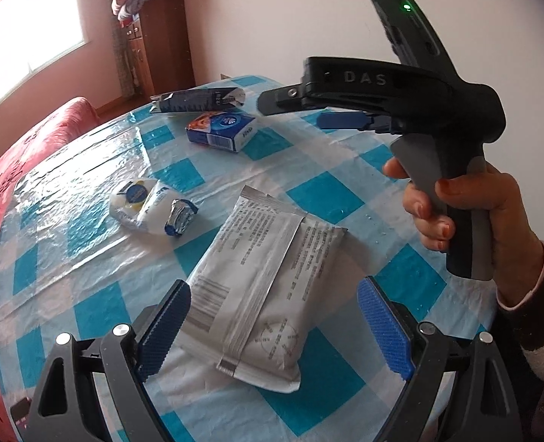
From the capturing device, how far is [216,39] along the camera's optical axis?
0.891 meters

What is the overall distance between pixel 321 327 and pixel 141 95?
268.0cm

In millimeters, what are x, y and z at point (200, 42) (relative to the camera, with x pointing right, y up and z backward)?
(-435, 1066, -1041)

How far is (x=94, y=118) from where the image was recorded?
1122mm

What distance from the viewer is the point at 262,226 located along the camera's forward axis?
16.9cm

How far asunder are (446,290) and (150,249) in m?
0.257

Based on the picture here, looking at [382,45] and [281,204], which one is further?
[382,45]

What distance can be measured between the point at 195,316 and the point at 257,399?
6.5 centimetres

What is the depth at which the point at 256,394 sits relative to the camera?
0.114m

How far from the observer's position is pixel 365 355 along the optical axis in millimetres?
128

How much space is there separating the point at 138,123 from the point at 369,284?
39.5 cm

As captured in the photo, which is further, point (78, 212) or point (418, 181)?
point (78, 212)

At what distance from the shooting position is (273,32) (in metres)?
0.614

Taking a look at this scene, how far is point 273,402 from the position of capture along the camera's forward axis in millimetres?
111

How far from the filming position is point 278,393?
0.114 meters

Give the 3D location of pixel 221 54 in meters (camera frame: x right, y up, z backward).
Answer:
(-0.259, 0.849, -0.942)

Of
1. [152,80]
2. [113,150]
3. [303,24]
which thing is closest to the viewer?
[113,150]

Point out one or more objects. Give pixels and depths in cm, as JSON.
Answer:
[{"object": "blue Vinda tissue pack", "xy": [222, 130], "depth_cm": 24.2}, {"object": "silver-grey printed packet", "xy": [262, 285], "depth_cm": 13.6}, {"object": "blue-and-white checked table", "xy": [323, 198], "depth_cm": 21.4}, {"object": "black-and-white pack", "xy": [198, 100], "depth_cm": 26.1}, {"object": "crumpled white-and-blue wrapper", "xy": [152, 206], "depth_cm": 17.5}]
